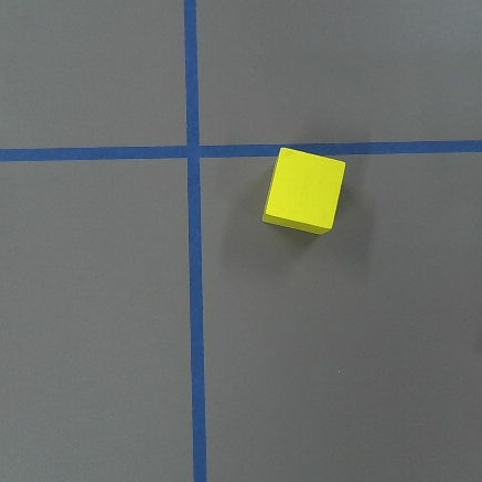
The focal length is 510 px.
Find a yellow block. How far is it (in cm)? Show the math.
Location: (306, 184)
Endpoints: (271, 184), (338, 199)
Size in the image = sqrt((338 - 271)**2 + (199 - 184)**2) = 69 px
Actual size ~ 4.9 cm
Depth = focal length * actual size / size in the image = 510 * 4.9 / 69 = 36.2 cm
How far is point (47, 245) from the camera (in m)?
0.399
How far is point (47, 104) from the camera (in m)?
0.409
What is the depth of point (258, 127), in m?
0.419
